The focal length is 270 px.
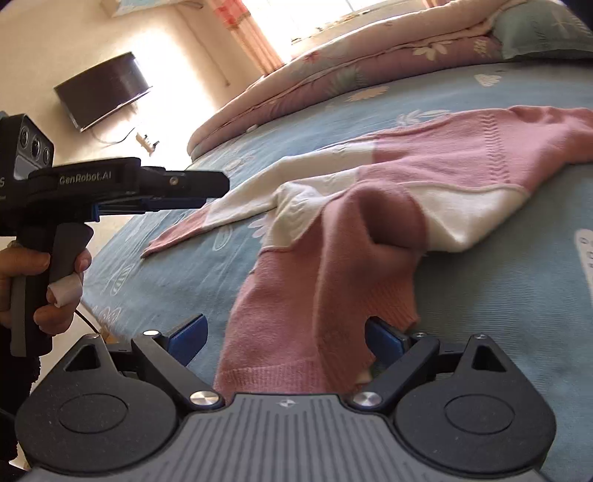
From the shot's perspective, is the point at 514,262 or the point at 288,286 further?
the point at 288,286

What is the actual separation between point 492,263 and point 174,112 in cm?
239.6

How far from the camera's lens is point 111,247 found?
975mm

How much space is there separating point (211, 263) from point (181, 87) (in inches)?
91.09

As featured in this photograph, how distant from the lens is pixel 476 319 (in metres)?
0.154

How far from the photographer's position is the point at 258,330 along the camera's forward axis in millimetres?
240

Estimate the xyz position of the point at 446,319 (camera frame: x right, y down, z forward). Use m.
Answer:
(0.113, 0.046, 0.168)

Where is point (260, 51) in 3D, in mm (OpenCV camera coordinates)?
(-259, -1977, 2145)

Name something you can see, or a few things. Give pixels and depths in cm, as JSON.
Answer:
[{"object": "sweater", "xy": [370, 222], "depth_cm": 19.0}]

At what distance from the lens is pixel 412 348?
80 mm

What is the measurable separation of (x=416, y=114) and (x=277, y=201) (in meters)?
0.328

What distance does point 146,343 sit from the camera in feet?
0.260

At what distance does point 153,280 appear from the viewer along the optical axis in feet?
1.580

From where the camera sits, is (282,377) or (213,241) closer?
(282,377)

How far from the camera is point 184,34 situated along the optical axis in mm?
1930

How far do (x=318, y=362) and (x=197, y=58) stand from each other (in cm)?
289.1

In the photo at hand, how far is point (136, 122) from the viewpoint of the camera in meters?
1.689

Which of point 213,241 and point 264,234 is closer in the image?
point 264,234
